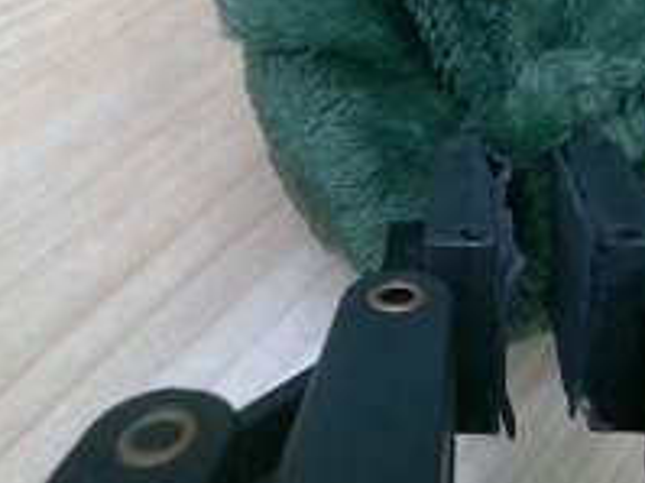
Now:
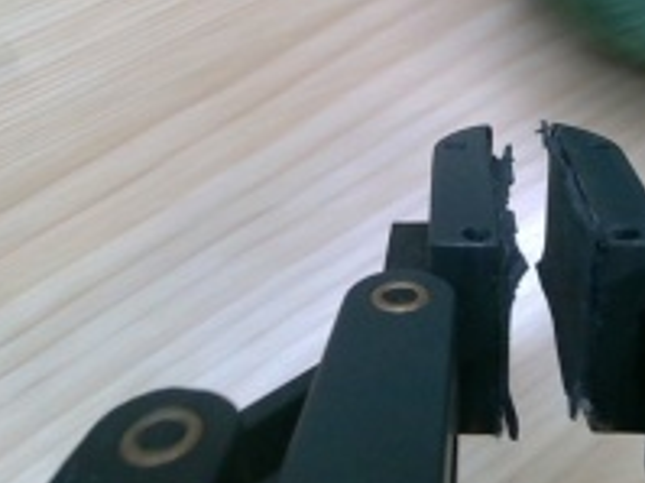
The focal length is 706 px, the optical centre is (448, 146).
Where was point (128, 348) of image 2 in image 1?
out of view
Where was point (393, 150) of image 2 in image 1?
out of view
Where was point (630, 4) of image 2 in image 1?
hidden
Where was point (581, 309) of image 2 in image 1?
on the gripper
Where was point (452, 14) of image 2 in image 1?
[256, 262]
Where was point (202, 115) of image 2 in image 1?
out of view
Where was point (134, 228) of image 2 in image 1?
out of view
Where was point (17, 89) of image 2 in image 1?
out of view
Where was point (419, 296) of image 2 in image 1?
on the gripper
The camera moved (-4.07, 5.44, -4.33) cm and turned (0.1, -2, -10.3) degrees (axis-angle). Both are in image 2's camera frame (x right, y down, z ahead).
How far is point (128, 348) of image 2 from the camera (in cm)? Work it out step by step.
Match in image 1: out of view, so can't triangulate
Depth ≈ 15.6 cm
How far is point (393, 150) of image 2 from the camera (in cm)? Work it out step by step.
Match in image 1: out of view, so can't triangulate
Depth ≈ 17.7 cm
